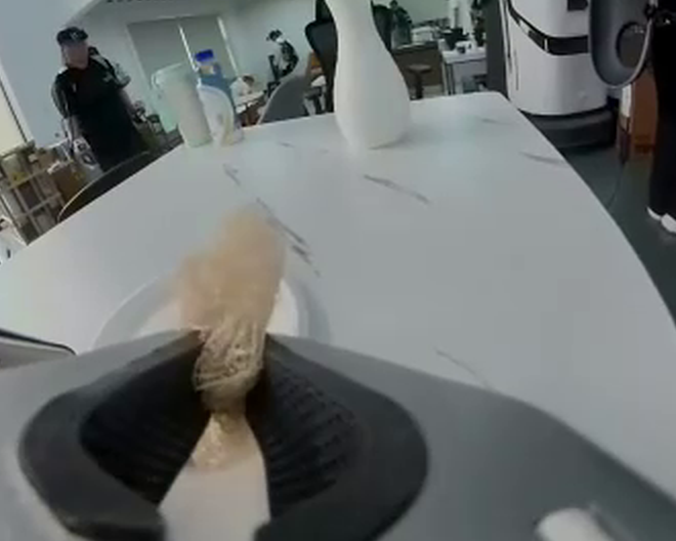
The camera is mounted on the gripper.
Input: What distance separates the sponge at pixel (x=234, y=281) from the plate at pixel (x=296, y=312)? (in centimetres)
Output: Roughly 10.0cm
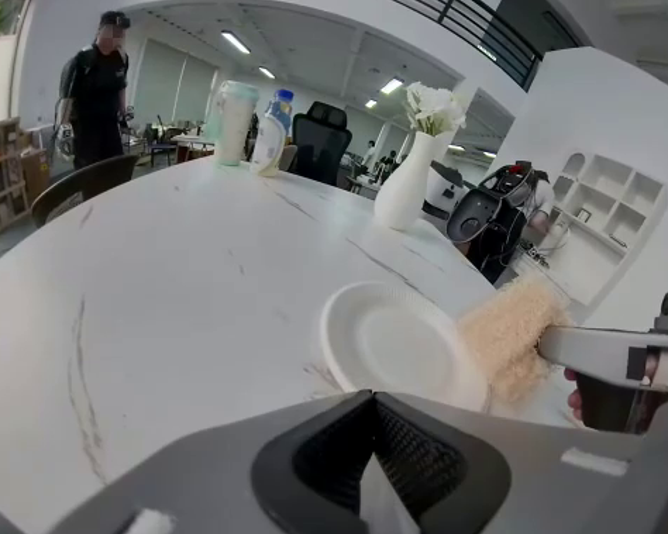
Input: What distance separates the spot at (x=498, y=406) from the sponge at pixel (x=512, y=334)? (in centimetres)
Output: Roughly 7.1cm
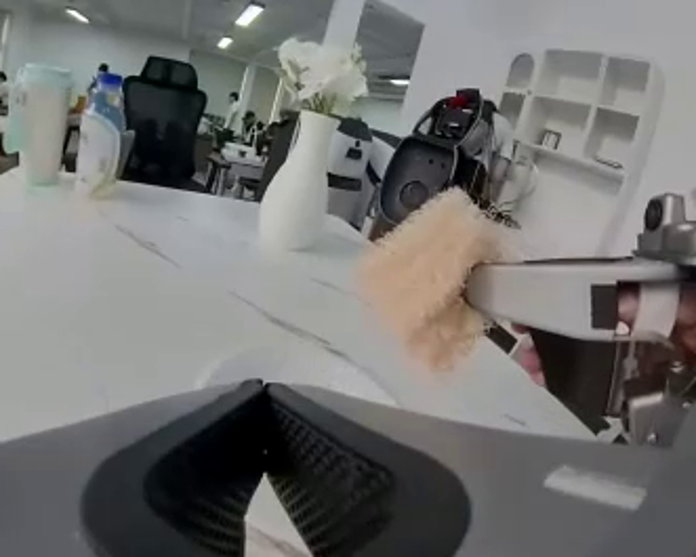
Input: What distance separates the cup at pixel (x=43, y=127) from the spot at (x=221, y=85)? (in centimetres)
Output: Roughly 522.2cm
